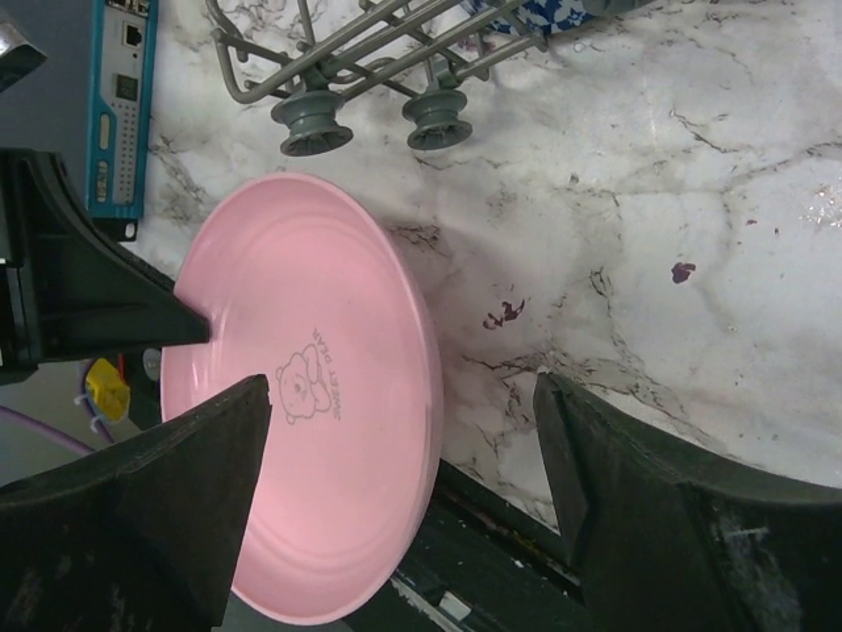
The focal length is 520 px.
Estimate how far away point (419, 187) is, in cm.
27.4
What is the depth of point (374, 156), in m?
0.287
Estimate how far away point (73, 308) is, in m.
0.259
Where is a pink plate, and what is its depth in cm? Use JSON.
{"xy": [305, 292], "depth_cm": 25.2}
